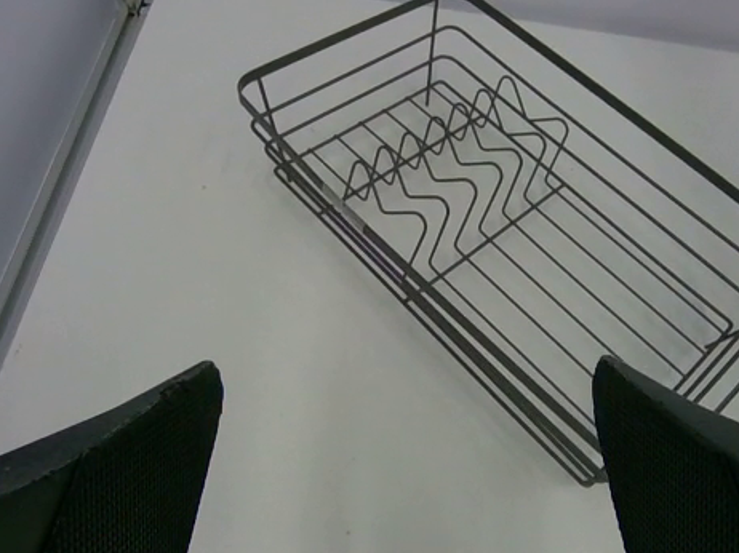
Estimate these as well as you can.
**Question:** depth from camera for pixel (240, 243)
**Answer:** 54.0cm

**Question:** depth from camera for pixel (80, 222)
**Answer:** 53.9cm

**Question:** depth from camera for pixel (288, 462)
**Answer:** 44.3cm

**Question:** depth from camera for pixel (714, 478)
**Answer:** 8.4cm

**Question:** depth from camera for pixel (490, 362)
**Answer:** 48.7cm

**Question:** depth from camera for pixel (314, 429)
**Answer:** 45.7cm

